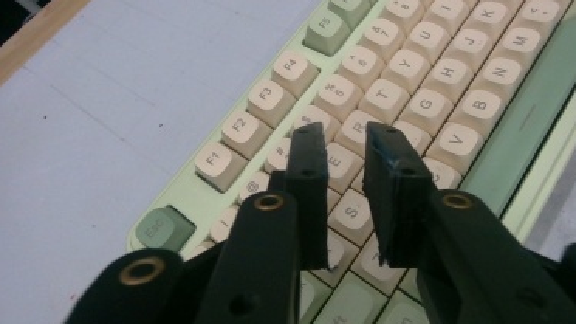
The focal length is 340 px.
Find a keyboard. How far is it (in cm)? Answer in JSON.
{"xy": [477, 67], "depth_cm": 15.0}
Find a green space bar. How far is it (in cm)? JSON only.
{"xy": [500, 166], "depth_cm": 12.8}
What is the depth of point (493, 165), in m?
0.129
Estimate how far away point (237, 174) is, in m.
0.151
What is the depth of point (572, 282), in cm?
6.1
